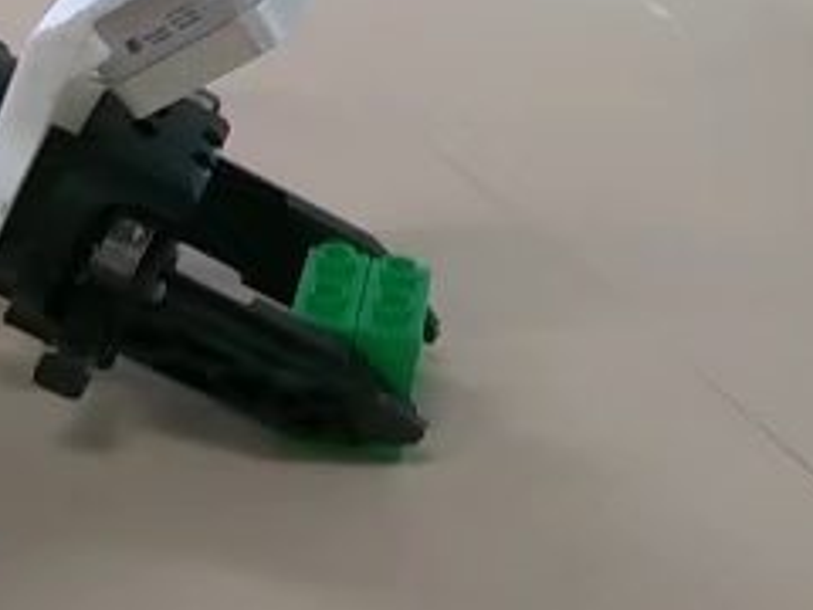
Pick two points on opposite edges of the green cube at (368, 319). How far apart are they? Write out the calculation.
True size ~ 3.1 cm
Edges: (293, 302), (425, 333)
Size in pixels = sqrt((425 - 293)**2 + (333 - 302)**2) = 136 px
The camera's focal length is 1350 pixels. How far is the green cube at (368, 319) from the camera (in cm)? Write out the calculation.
Depth = focal length * true size / size in pixels = 1350 * 3.1 / 136 = 30.8 cm
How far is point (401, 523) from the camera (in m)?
0.30
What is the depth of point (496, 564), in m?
0.29
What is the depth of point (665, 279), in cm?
39.6
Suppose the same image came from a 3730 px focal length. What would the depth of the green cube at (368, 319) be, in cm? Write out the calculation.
Depth = focal length * true size / size in pixels = 3730 * 3.1 / 136 = 85.0 cm
